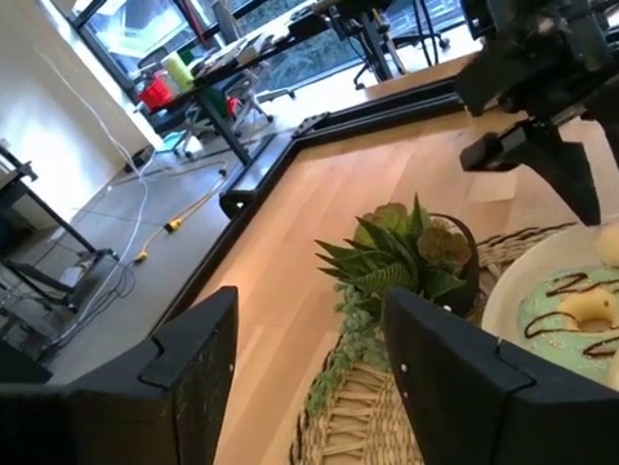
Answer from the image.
### What is the depth value of the spot at pixel 271,335? [m] A rough figure will do.
0.45 m

### Give the depth of the spot at pixel 441,432 relative to the camera. [m] A rough figure will do.
0.08 m

### How far away from the viewer does the spot at pixel 274,315 sit? [m] A rough figure will do.
0.47 m

### What's the length of the vector from the spot at pixel 271,335 to the spot at pixel 274,315? [m] A rough figure will do.
0.03 m

